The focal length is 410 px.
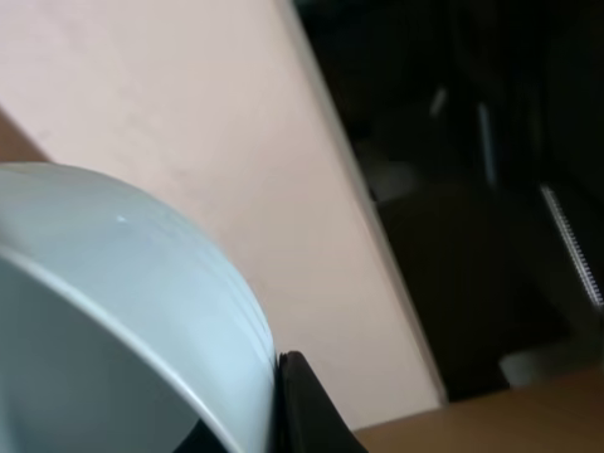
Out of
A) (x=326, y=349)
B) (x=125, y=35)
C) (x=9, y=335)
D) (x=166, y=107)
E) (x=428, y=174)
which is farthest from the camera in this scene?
(x=326, y=349)

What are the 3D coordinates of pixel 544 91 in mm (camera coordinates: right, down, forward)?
(393, -221, 692)

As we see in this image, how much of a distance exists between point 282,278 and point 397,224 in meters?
0.233

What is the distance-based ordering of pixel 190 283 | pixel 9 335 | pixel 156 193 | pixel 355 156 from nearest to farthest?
pixel 190 283 → pixel 9 335 → pixel 156 193 → pixel 355 156

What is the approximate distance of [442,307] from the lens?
96.6 cm

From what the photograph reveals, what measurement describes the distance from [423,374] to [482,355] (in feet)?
0.669

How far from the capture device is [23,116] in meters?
0.481

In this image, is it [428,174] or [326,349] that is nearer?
[428,174]

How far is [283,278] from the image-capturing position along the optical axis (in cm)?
74.1

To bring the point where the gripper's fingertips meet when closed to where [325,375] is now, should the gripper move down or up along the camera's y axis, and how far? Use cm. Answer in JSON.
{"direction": "down", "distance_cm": 32.1}

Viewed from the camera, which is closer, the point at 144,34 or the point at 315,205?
the point at 144,34

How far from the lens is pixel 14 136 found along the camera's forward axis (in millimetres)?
484

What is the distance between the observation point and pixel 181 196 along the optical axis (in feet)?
1.945

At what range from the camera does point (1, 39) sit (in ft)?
1.395

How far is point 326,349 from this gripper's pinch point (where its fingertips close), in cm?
84.6

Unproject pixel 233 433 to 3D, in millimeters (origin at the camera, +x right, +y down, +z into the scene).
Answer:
(-10, 31, 60)

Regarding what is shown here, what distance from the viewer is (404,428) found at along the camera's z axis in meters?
1.164

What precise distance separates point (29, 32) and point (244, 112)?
0.256 meters

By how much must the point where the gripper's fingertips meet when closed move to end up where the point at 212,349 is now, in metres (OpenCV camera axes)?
(-0.007, -0.013, -0.026)

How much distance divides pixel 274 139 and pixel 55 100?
278mm

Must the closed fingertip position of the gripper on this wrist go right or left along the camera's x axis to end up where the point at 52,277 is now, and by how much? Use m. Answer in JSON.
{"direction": "left", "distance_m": 0.026}

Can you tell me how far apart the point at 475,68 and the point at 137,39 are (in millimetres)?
473

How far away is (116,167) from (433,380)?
929 mm

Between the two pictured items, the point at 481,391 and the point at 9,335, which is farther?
the point at 481,391

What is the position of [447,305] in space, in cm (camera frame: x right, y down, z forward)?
(33.2, 18.1, 96.5)

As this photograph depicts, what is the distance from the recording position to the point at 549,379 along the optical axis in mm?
1096

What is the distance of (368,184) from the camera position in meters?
0.690
